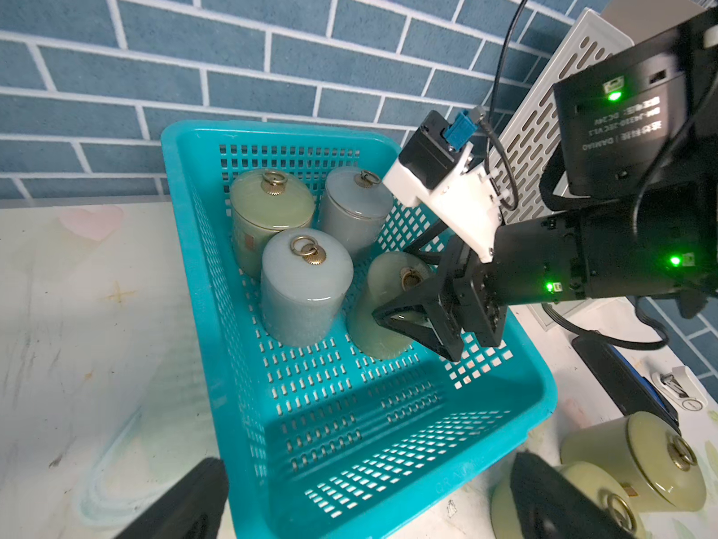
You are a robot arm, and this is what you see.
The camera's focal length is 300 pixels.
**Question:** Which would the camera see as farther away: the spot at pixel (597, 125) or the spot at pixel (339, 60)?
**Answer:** the spot at pixel (339, 60)

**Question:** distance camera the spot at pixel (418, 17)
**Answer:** 35.8 centimeters

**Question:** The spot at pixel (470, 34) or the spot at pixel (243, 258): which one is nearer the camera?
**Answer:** the spot at pixel (243, 258)

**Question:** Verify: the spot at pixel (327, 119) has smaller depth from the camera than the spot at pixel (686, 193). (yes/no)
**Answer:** no

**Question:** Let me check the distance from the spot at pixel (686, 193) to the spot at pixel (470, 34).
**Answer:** 36.9 centimeters

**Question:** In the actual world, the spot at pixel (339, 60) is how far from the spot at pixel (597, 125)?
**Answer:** 31.8 centimeters

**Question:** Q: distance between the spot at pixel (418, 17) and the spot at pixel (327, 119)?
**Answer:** 14.9 centimeters

